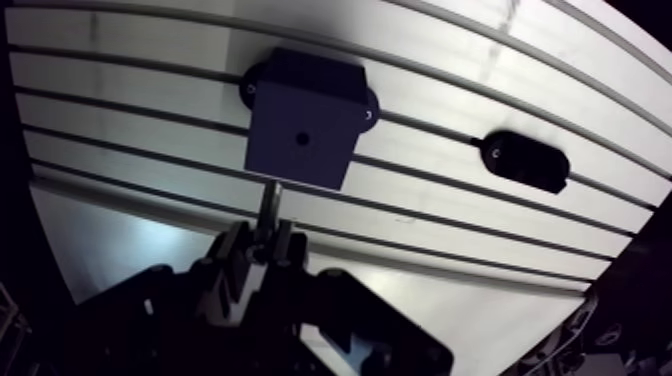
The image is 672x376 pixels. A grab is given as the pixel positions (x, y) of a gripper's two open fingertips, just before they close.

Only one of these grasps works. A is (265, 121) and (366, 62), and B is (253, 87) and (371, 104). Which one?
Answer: B

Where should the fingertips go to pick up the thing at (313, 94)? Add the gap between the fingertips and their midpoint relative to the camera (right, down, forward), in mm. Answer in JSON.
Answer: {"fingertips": [[248, 105], [364, 131]], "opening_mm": 90, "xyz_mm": [-19, -60, 284]}

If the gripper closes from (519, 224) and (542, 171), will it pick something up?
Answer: No

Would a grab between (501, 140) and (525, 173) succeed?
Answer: No

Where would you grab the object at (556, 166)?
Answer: [[518, 188], [541, 128]]

